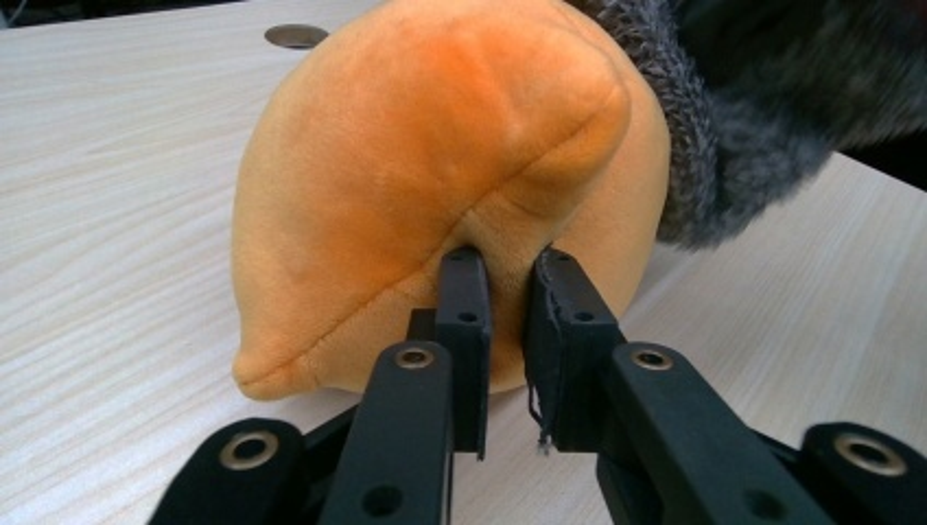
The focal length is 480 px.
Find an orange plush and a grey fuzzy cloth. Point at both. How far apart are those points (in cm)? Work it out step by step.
Orange plush: pixel (462, 125), depth ≈ 10.6 cm
Grey fuzzy cloth: pixel (777, 99), depth ≈ 14.4 cm
Offset across the image ≈ 9.9 cm
Depth offset = 14.4 - 10.6 = 3.8 cm
Total distance = sqrt(offset across the image^2 + depth offset^2) = sqrt(9.9^2 + 3.8^2) = 10.6 cm
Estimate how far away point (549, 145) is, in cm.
10.1
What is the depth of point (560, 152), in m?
0.101
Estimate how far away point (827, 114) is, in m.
0.142
